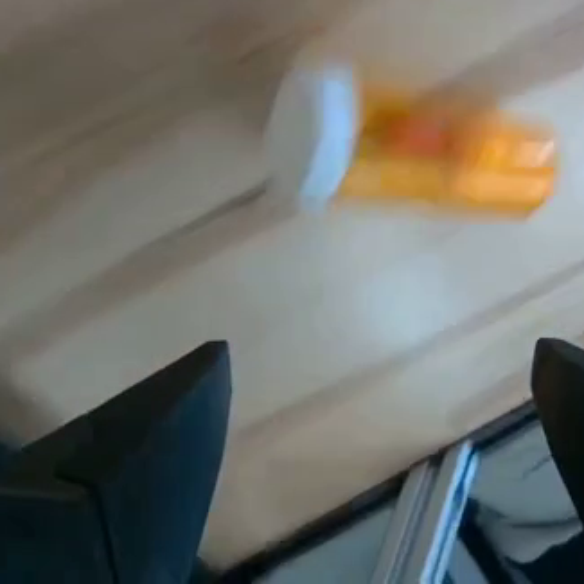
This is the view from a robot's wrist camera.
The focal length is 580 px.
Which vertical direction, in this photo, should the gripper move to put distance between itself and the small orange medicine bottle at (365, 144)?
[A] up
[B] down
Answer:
B
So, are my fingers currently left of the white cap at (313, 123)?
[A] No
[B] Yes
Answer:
A
